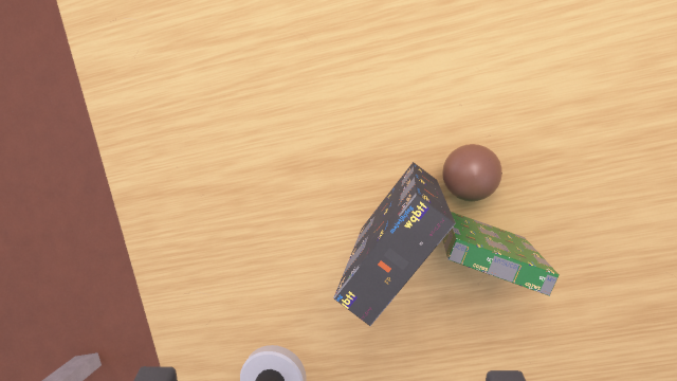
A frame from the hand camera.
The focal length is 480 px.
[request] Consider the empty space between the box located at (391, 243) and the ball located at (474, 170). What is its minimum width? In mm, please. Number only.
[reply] 7
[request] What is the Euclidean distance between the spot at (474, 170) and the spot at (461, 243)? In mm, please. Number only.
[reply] 99
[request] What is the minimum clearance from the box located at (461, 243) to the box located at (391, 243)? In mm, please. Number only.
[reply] 31
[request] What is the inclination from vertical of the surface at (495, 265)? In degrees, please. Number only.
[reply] 90
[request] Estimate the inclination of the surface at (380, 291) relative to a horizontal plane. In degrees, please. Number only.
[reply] 0
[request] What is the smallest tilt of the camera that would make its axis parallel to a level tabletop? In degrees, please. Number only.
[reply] 78
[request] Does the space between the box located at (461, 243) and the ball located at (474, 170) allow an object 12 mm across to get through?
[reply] Yes.
